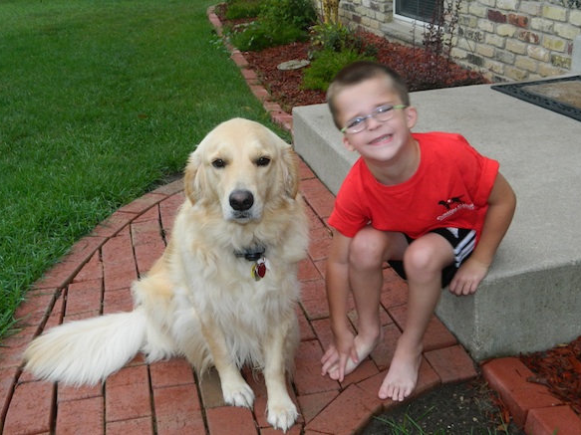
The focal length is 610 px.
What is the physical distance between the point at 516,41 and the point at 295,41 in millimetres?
3793

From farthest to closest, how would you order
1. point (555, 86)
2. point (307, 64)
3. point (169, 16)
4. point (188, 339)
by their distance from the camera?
point (169, 16), point (307, 64), point (555, 86), point (188, 339)

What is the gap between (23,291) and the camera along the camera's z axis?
3197 mm

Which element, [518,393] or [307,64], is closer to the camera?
[518,393]

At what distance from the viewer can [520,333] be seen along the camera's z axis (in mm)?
2500

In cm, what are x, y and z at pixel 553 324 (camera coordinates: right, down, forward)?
(109, 44, 251)

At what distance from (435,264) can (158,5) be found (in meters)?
12.6

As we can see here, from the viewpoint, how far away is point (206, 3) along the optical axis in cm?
1344

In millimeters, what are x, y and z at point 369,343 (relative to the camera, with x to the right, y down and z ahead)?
(343, 551, 2631)

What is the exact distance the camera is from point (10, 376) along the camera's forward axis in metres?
2.63

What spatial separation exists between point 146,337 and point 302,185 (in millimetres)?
1910

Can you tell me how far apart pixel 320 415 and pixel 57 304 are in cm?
156

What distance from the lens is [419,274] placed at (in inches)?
92.0

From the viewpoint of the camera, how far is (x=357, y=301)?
261 cm

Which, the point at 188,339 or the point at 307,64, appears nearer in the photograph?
the point at 188,339

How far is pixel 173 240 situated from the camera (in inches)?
104

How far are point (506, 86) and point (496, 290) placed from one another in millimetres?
3061

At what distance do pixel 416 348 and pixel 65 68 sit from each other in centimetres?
703

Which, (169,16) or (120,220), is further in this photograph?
(169,16)

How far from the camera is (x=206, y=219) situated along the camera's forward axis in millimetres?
2386

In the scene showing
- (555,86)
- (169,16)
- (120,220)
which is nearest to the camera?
(120,220)

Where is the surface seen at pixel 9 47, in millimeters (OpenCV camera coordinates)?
(-4492, -2724, 9690)

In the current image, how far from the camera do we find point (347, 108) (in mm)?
2204
